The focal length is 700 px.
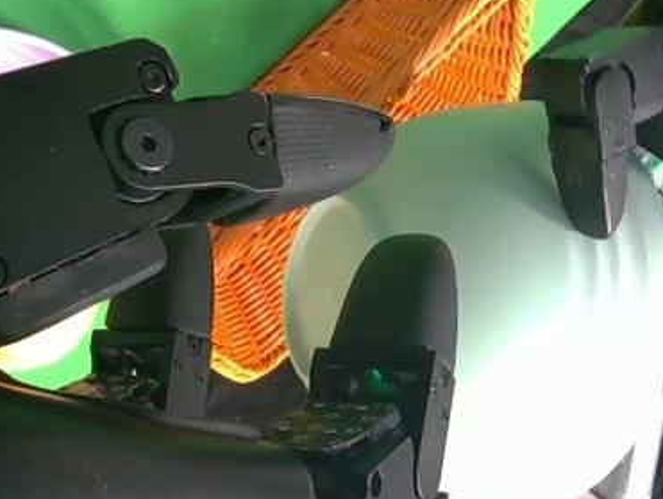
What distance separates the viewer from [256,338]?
471 millimetres

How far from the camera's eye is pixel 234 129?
0.307 ft

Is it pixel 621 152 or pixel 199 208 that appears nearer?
pixel 199 208

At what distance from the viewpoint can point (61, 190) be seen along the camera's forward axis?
76mm

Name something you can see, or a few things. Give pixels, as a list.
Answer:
- basket (404, 49)

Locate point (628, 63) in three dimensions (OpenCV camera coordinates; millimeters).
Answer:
(96, -60, 238)

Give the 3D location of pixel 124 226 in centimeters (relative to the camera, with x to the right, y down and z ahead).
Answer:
(-2.5, -0.3, 8.2)

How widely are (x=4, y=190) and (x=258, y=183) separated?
34mm

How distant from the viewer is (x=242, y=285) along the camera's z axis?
476mm

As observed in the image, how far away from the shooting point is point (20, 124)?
2.91 inches

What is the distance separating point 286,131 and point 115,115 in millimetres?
27

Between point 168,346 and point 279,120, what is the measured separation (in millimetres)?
68

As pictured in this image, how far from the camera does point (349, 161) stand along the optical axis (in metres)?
0.11

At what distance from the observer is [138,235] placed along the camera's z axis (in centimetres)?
8.5

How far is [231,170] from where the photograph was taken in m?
0.09
